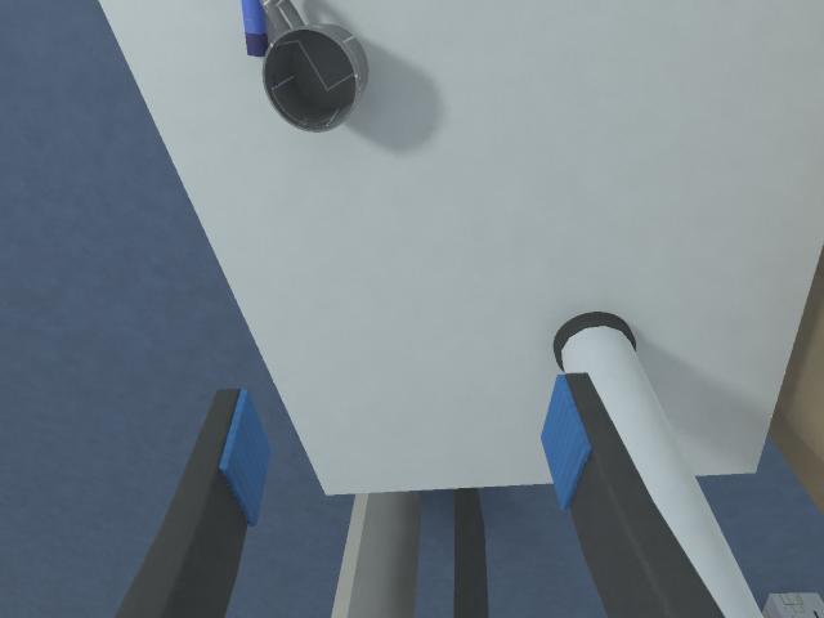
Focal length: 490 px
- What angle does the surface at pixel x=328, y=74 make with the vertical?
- 90 deg
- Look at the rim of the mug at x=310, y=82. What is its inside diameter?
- 7.1 centimetres
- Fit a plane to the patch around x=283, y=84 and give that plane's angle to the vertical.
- 2 deg
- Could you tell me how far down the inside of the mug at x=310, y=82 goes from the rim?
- 6.6 centimetres
